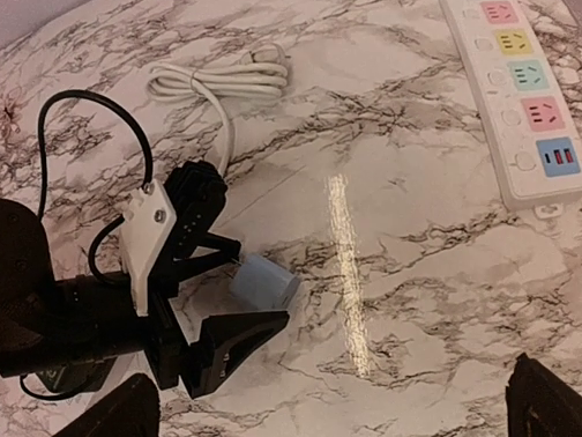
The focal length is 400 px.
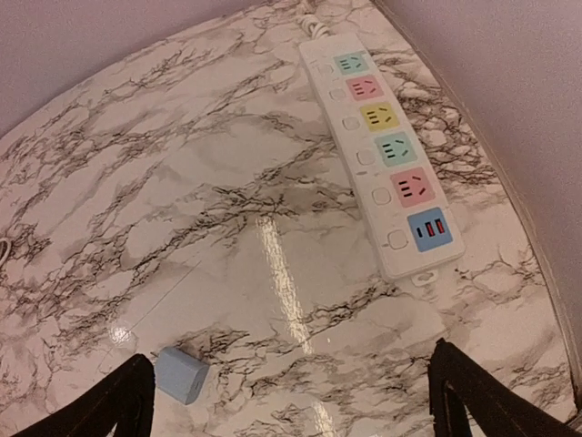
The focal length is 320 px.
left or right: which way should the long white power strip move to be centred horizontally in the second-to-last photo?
left
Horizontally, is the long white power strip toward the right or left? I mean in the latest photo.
right
